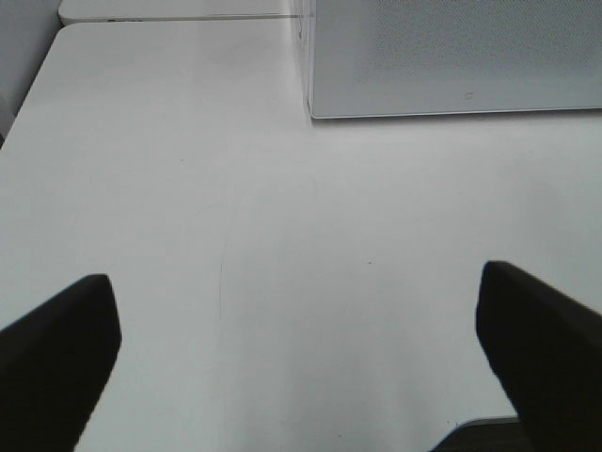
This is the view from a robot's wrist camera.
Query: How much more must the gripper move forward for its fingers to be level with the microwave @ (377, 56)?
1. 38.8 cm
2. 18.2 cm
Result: 1
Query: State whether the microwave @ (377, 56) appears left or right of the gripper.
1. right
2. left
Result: 1
